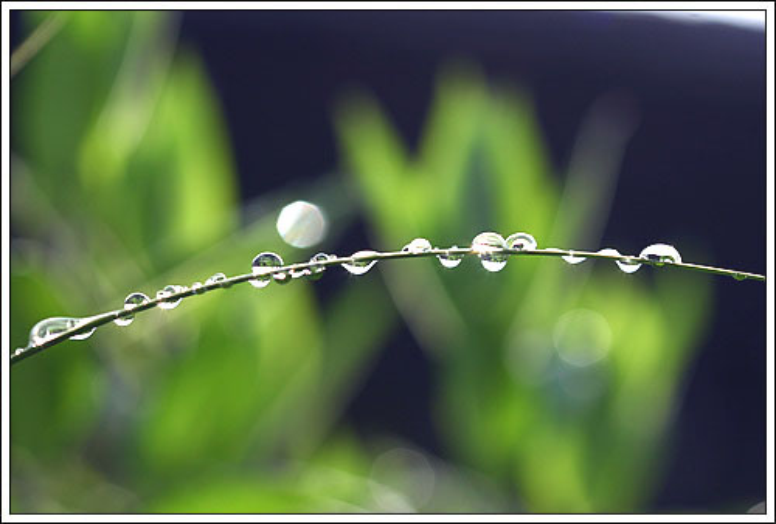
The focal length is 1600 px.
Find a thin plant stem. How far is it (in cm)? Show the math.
Pixel: (340, 261)
Endpoints: (11, 354), (756, 273)
Apparent span = √((756 - 11)² + (354 - 273)²) = 749 px
True span ≈ 4.9 cm
Distance from the camera = focal length · true span / apparent span = 1600 · 4.9 / 749 = 10.5 cm
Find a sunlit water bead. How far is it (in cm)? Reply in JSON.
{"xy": [56, 329], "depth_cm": 11.4}
